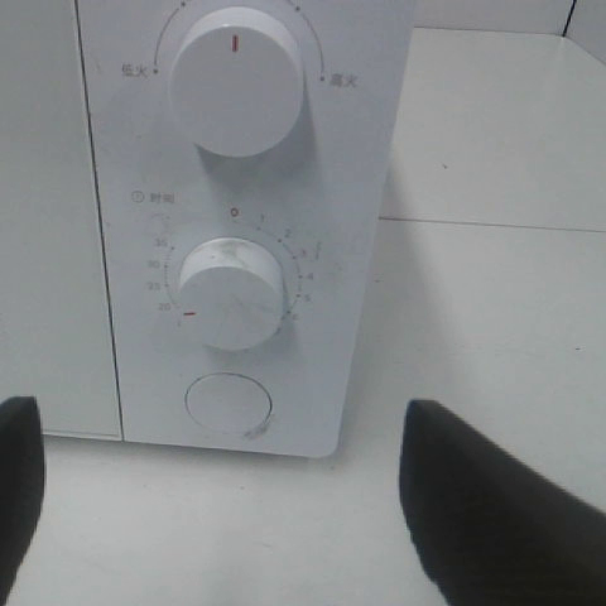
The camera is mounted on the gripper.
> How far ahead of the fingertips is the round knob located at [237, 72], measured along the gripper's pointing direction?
7.5 cm more.
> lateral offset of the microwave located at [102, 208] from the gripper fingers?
Should be 3.9 cm to the left.
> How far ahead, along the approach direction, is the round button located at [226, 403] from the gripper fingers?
About 12.5 cm along the axis.
